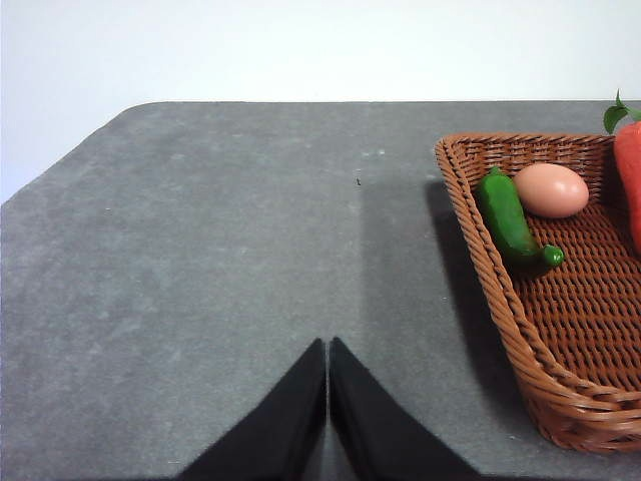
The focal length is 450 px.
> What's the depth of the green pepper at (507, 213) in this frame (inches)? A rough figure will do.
The green pepper at (507, 213) sits about 13 inches away.
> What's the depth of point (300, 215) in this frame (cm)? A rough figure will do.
The camera is 41 centimeters from point (300, 215).
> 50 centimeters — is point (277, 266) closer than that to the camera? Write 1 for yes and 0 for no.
1
